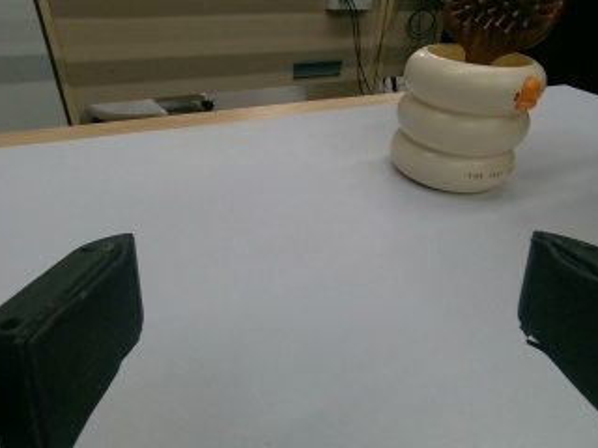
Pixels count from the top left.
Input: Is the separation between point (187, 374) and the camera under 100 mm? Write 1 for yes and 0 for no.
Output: 0
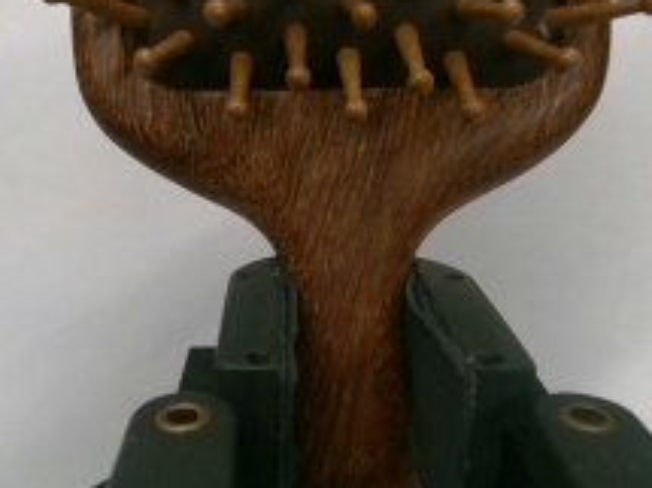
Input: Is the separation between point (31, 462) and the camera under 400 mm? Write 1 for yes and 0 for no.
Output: 1
